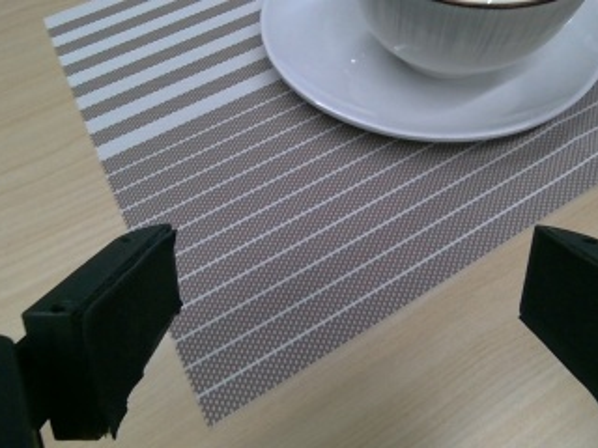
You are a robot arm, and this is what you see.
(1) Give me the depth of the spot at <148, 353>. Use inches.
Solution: approx. 3.3 inches
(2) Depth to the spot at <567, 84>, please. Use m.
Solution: approx. 0.207 metres
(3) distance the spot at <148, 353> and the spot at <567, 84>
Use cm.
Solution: approx. 23.5 centimetres
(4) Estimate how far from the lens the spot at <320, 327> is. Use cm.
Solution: approx. 17.4 centimetres
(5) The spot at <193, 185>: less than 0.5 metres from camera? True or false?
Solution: true
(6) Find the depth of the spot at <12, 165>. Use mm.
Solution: approx. 232 millimetres
